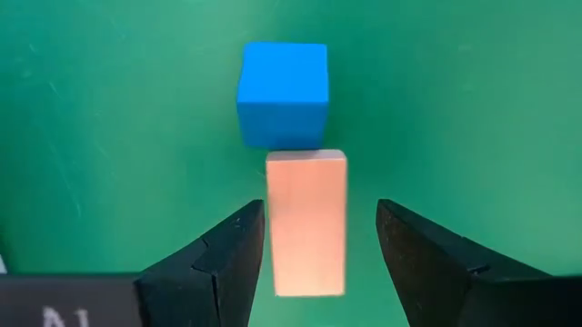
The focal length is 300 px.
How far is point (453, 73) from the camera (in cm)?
12.2
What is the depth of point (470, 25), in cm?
11.7
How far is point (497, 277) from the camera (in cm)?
5.6
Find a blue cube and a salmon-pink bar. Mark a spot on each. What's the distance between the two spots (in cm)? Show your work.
Blue cube: pixel (283, 94), depth ~ 9.6 cm
Salmon-pink bar: pixel (307, 222), depth ~ 11.7 cm
Difference across the image ~ 4.7 cm
Depth difference = 11.7 - 9.6 = 2.1 cm
Distance = sqrt(difference across the image**2 + depth difference**2) = sqrt(4.7**2 + 2.1**2) = 5.1 cm
